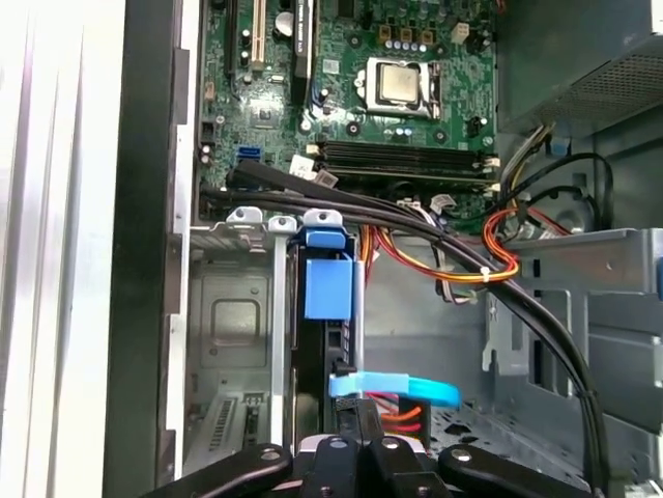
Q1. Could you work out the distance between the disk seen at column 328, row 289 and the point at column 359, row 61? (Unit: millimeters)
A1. Approx. 235 millimeters.

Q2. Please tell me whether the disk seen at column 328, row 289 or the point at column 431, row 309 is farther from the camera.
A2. The point at column 431, row 309.

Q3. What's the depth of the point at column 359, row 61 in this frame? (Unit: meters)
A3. Approx. 0.336 meters.

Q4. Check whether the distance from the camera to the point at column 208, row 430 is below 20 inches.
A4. Yes.

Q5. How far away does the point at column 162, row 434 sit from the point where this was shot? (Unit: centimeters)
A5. Approx. 15.5 centimeters.

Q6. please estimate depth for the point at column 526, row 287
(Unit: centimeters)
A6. Approx. 30.5 centimeters.

